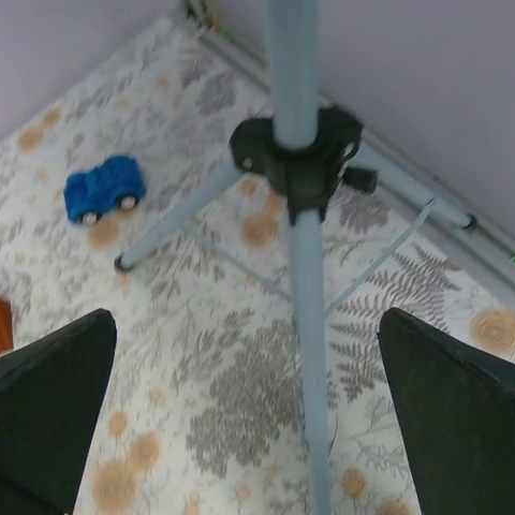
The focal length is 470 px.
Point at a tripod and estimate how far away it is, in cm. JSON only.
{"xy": [293, 147], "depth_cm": 21.3}
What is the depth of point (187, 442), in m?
0.418
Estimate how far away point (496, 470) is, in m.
0.080
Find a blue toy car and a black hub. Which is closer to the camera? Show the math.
Blue toy car: pixel (106, 188), depth ≈ 50.7 cm
Black hub: pixel (306, 172), depth ≈ 20.8 cm
Compare the depths: 20.8 < 50.7
Closer: black hub
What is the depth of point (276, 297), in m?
0.451
